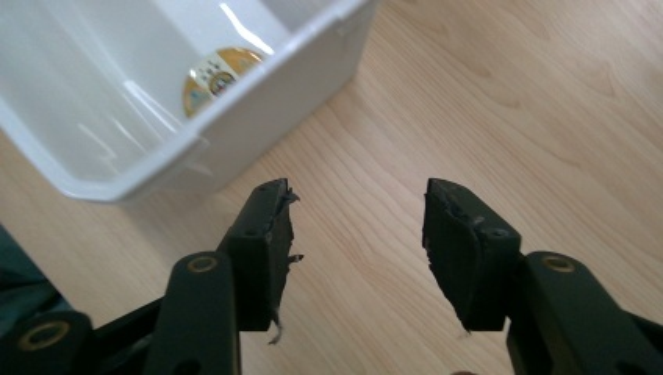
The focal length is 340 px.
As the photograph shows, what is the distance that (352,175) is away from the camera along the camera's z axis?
25.6 centimetres

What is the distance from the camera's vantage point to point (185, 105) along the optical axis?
23.3cm

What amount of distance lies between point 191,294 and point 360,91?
0.739 feet

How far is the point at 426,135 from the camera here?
0.259 m

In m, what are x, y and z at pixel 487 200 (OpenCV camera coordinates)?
(0.119, 0.009, 0.256)

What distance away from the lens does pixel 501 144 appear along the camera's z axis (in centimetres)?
26.0

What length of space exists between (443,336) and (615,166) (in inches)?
7.35

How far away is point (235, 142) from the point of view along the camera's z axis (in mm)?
190

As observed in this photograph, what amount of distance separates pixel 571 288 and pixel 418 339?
208mm

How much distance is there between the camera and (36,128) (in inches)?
5.48

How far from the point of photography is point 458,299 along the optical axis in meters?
0.082

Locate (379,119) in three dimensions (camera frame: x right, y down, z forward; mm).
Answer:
(38, -53, 260)

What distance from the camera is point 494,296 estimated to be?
76mm

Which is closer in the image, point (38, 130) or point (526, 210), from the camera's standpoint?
point (38, 130)

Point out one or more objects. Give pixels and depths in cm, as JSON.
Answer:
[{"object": "gold disc", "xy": [221, 72], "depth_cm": 23.1}]

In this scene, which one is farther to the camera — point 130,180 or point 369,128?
point 369,128

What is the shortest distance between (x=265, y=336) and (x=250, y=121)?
159 mm

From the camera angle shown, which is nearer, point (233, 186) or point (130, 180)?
point (130, 180)
